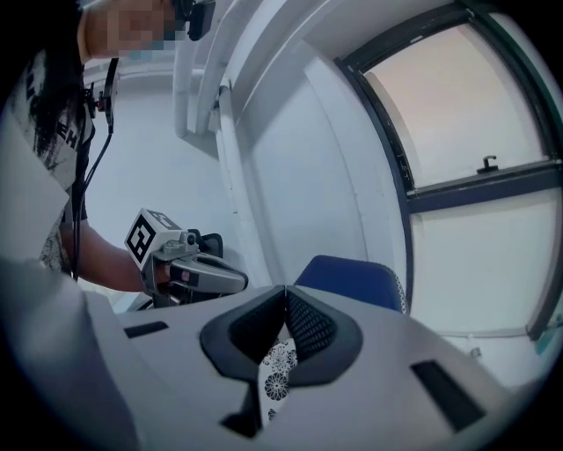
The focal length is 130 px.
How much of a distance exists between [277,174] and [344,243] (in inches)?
20.50

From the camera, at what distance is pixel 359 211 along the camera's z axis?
0.416 metres

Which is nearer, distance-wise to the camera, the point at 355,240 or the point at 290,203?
the point at 355,240

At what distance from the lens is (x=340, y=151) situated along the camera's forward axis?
42.0 centimetres

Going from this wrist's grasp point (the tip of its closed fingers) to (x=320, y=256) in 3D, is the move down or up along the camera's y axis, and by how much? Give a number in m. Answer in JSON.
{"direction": "down", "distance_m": 0.061}

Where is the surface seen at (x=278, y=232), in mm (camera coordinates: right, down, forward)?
(-38, 63, 894)

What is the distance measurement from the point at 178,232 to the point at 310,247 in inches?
23.38

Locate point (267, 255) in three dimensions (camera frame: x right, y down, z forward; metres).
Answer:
(-0.127, 0.252, 1.020)

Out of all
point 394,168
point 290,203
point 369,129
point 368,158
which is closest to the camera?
point 368,158

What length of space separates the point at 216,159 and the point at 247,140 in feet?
1.351

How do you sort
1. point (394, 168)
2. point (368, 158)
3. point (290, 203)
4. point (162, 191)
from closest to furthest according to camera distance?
point (368, 158)
point (394, 168)
point (290, 203)
point (162, 191)

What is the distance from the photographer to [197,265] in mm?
162

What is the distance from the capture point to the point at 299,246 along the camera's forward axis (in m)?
0.751

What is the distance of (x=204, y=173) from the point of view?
106.6 centimetres

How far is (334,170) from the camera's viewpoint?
1.536ft

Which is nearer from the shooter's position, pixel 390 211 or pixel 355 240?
pixel 390 211

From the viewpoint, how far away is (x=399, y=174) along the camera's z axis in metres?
0.449

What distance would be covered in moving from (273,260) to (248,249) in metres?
0.326

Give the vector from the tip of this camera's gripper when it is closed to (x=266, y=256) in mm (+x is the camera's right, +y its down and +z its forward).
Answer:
(-126, 212, 908)

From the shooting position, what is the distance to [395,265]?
0.351 m

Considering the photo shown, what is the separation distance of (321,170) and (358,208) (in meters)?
0.216

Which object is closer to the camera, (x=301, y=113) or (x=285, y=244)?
(x=301, y=113)

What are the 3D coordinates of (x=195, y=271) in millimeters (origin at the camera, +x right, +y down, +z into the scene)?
(-114, 63, 148)

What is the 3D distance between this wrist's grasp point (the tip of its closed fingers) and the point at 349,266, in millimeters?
285

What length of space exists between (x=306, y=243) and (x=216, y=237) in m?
0.661

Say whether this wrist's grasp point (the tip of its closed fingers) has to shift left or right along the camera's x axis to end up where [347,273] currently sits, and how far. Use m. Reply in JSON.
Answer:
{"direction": "right", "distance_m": 0.176}

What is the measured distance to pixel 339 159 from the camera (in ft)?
1.437
